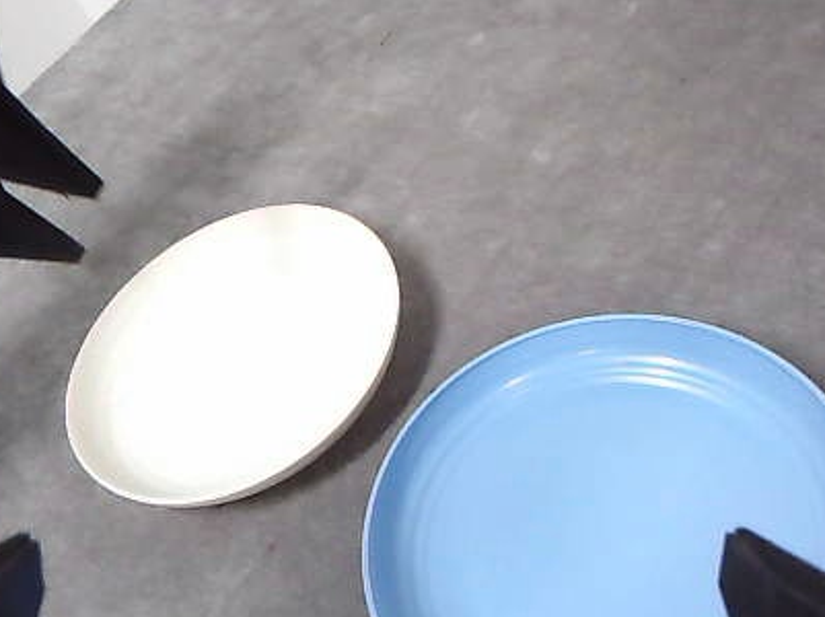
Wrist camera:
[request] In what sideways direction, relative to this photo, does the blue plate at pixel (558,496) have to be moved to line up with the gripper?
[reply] left
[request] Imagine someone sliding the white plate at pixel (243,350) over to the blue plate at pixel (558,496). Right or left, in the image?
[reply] right
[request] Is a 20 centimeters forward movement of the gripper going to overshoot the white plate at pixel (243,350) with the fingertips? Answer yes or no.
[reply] No.
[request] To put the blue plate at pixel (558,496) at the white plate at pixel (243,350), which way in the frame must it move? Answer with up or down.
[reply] up
